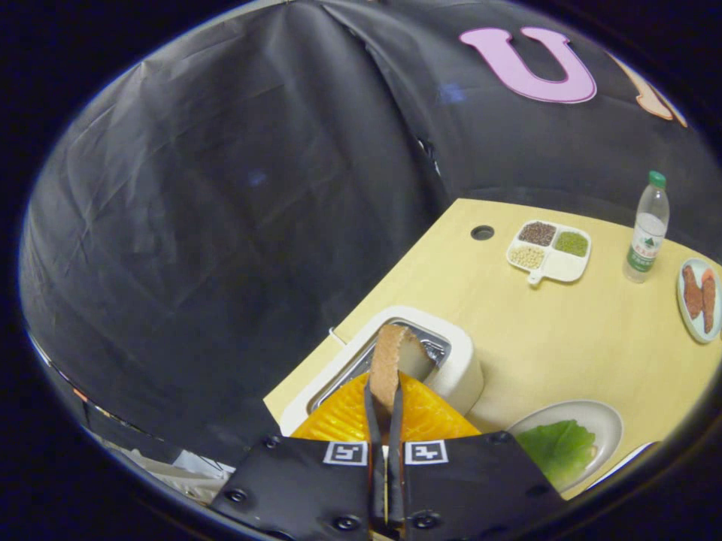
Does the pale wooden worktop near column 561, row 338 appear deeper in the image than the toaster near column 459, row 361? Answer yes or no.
Yes
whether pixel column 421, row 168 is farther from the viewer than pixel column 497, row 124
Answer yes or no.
Yes
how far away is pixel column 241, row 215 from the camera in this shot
Approx. 542 millimeters
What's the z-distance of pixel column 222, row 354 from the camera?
Approx. 599 millimeters
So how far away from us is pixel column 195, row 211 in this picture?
Approx. 474 millimeters
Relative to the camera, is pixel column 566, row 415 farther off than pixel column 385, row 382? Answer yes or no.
Yes
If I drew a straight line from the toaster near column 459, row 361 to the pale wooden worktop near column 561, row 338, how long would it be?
Approx. 234 millimeters
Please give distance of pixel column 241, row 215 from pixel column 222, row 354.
Approx. 445 millimeters
